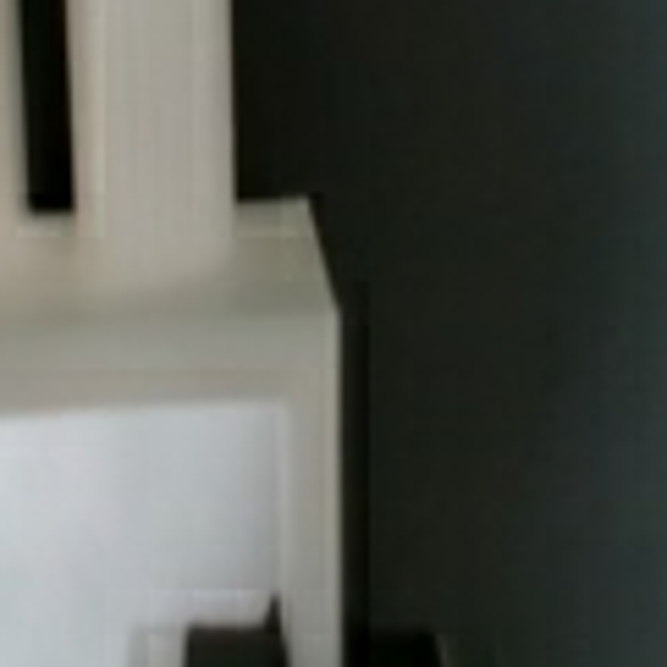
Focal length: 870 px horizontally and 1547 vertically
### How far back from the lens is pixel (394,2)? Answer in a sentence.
The camera is separated from pixel (394,2) by 9.9 centimeters.

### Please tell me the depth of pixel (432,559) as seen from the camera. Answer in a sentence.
The distance from the camera to pixel (432,559) is 11.0 centimeters.

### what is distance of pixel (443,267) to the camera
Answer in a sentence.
Relative to the camera, pixel (443,267) sits at a depth of 10.5 centimeters.

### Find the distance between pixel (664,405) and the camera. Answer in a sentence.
From the viewpoint of this photo, pixel (664,405) is 11.1 centimeters away.

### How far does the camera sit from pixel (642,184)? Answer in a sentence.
Pixel (642,184) has a depth from the camera of 10.7 centimeters.

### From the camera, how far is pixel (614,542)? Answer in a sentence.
Pixel (614,542) appears at a camera distance of 11.3 centimeters.

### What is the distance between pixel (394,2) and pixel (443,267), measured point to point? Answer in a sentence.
A string stretched from pixel (394,2) to pixel (443,267) would measure 1.9 centimeters.

